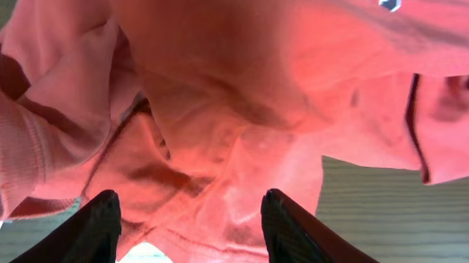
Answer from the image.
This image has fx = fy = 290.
- To point the jaws dead-on at the cloth at (196, 62), how much should they move horizontally and vertically in the tool frame, in centimetres? Digits only. Count right and down as positive.
= +0.3, -2.1
- If I'm looking through this camera, how far away is the cloth at (196, 62), in centimetres? Digits only.
= 16.3
